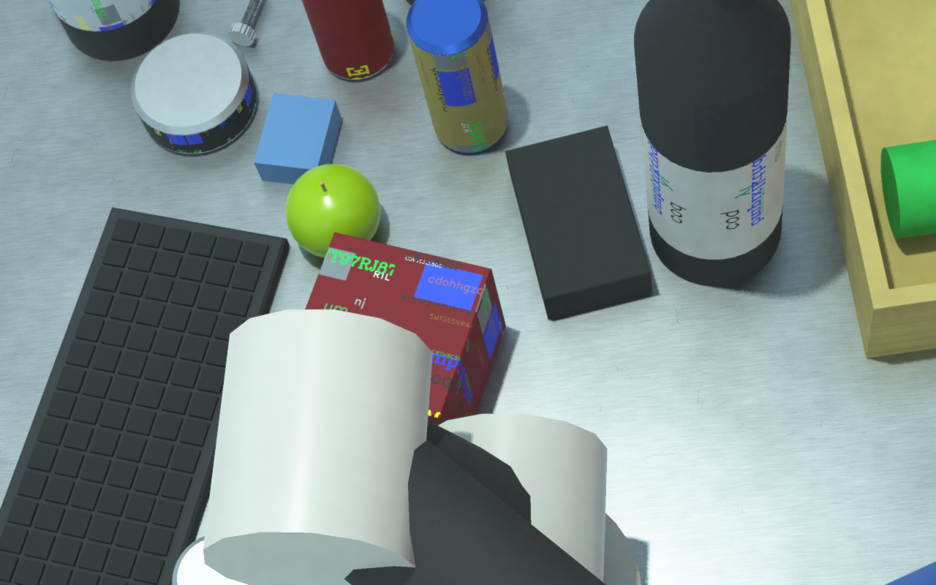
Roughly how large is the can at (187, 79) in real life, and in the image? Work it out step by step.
Actual size ≈ 8.8 cm
Endpoints: (167, 39), (221, 146)
Size in pixels = √((221 − 167)² + (146 − 39)²) = 120 px
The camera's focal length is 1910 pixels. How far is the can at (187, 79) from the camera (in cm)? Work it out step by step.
Distance = focal length × actual size / size in pixels = 1910 × 8.8 / 120 = 140.1 cm
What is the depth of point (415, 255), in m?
1.207
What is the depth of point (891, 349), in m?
1.225
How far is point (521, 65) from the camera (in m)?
1.361
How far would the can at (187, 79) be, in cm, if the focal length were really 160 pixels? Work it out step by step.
Distance = focal length × actual size / size in pixels = 160 × 8.8 / 120 = 11.7 cm
